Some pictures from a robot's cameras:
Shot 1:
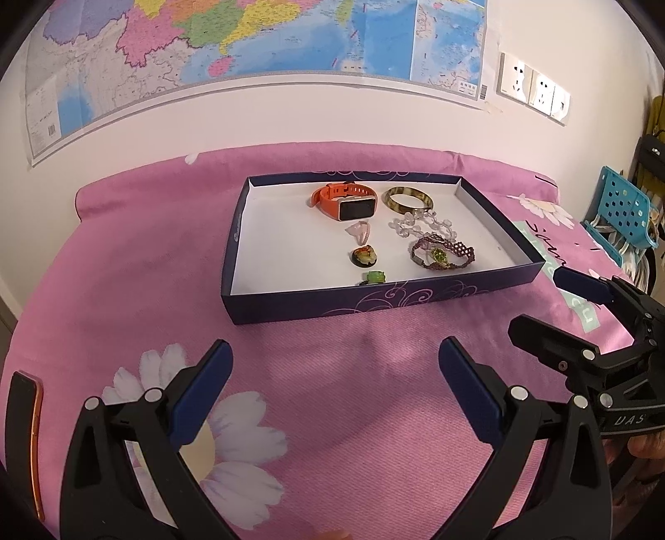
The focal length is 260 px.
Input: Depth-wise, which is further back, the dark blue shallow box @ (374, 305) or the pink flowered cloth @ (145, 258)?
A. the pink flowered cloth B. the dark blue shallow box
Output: A. the pink flowered cloth
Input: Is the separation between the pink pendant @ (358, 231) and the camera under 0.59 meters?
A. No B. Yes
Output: B. Yes
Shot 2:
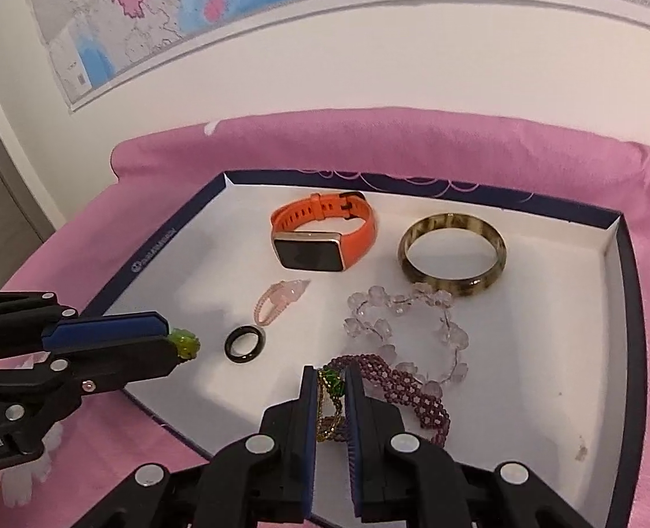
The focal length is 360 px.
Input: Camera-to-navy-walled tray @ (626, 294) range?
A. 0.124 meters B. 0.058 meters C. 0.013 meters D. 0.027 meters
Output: A. 0.124 meters
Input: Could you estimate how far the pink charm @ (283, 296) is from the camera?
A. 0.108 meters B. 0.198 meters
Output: B. 0.198 meters
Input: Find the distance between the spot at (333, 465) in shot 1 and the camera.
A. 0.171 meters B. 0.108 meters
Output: B. 0.108 meters
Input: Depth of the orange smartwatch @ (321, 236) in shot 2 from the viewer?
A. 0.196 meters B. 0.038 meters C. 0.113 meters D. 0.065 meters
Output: A. 0.196 meters
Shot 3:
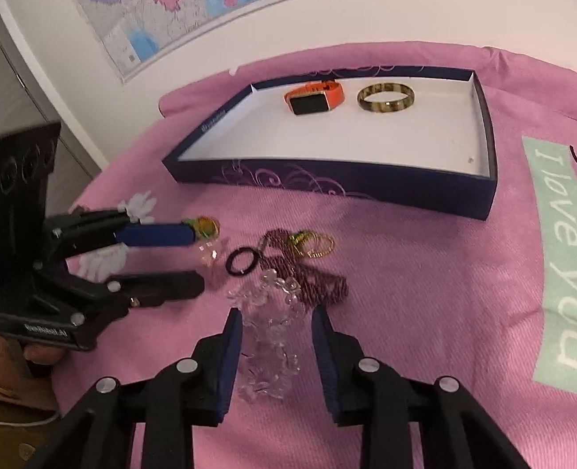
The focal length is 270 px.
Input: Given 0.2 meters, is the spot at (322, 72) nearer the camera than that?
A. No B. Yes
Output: A. No
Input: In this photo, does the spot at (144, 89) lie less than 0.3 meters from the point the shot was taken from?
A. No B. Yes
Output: A. No
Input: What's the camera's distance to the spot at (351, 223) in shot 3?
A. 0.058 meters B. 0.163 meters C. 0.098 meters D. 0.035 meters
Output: B. 0.163 meters
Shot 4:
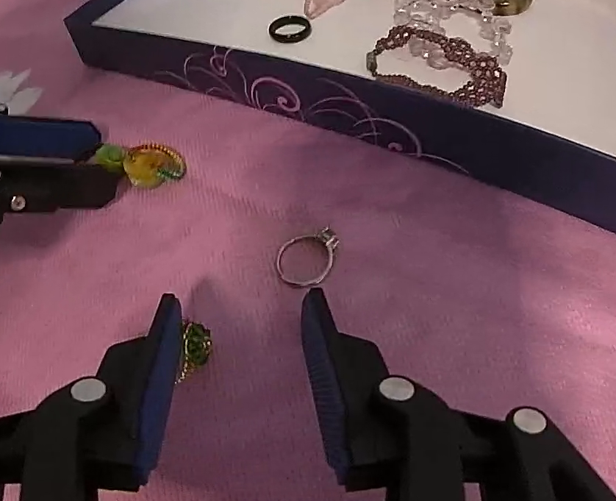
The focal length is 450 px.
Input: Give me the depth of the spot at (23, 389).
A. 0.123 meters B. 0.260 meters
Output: A. 0.123 meters
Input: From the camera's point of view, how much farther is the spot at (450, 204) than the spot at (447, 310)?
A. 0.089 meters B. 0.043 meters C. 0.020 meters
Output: C. 0.020 meters
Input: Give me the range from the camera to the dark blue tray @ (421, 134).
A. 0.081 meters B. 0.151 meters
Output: B. 0.151 meters
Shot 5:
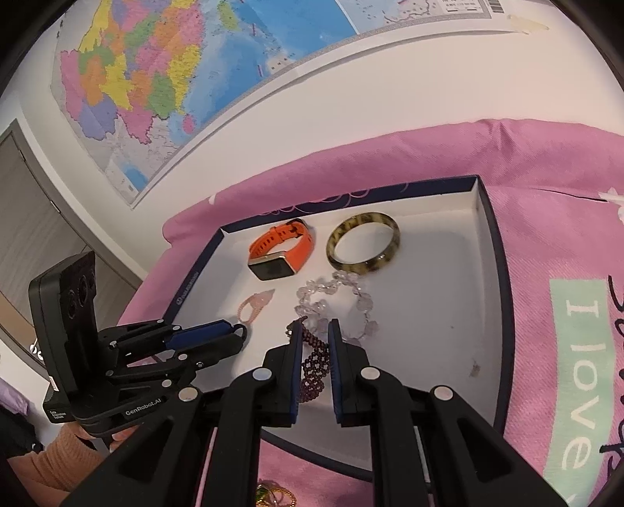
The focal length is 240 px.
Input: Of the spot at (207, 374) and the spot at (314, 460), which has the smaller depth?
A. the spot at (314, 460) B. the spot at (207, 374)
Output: A. the spot at (314, 460)
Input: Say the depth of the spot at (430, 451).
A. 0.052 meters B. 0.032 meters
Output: A. 0.052 meters
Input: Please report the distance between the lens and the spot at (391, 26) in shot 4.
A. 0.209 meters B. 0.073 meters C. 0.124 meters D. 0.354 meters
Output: A. 0.209 meters
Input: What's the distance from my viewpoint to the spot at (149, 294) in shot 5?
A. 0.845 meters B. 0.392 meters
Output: B. 0.392 meters
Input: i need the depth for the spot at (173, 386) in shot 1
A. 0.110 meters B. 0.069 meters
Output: B. 0.069 meters
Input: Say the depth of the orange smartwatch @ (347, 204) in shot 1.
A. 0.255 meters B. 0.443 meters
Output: A. 0.255 meters
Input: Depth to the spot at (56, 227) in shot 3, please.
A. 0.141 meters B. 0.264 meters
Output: A. 0.141 meters
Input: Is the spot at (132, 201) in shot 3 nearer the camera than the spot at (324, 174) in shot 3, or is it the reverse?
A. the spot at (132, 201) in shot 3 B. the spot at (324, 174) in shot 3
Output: B. the spot at (324, 174) in shot 3
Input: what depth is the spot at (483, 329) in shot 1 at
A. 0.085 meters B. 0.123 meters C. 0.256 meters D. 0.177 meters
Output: D. 0.177 meters
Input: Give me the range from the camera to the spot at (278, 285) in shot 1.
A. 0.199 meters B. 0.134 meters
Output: A. 0.199 meters
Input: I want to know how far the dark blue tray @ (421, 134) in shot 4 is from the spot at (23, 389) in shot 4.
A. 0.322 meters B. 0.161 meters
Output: B. 0.161 meters
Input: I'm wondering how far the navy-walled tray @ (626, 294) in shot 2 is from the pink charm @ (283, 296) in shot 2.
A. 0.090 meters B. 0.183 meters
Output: B. 0.183 meters
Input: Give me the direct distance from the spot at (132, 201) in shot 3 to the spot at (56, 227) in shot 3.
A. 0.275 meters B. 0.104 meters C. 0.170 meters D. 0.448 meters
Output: C. 0.170 meters
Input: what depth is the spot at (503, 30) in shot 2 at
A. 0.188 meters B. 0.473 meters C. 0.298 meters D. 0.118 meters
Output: A. 0.188 meters
